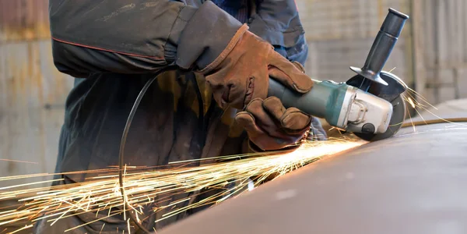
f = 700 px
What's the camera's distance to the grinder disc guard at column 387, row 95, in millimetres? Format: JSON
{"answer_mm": 1232}
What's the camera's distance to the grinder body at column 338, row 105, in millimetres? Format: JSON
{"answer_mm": 1149}
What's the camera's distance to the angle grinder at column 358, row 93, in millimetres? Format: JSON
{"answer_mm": 1159}
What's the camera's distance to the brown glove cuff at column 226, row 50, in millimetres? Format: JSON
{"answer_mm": 1137}
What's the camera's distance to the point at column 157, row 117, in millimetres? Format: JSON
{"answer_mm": 1312}
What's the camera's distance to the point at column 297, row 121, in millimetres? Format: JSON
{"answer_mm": 1171}
